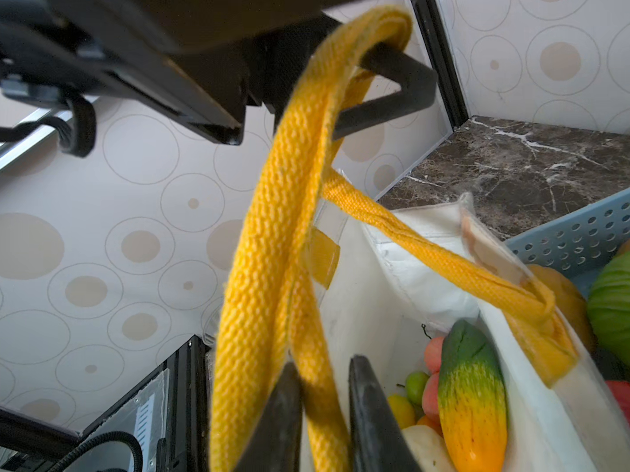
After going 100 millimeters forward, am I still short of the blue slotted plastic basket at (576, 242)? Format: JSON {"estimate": true}
